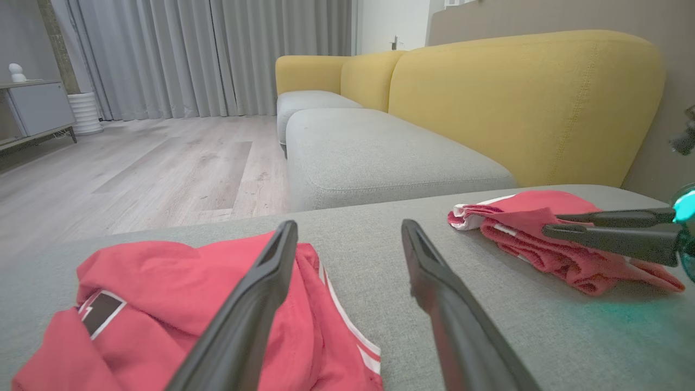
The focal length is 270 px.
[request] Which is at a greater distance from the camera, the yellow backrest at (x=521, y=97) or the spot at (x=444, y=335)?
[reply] The yellow backrest at (x=521, y=97).
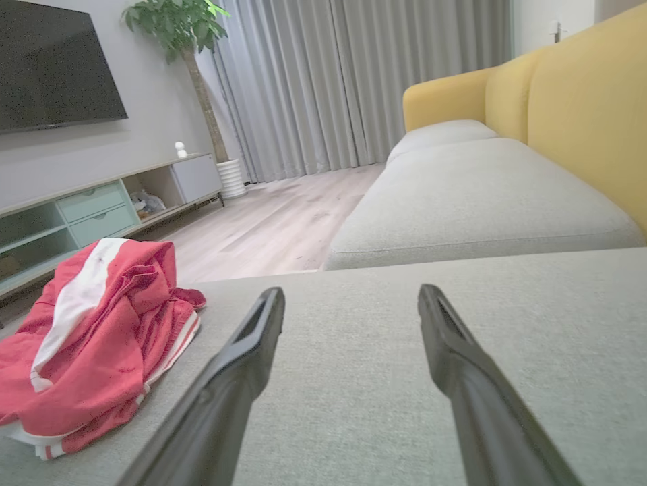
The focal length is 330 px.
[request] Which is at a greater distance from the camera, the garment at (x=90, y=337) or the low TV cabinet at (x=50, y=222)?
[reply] The low TV cabinet.
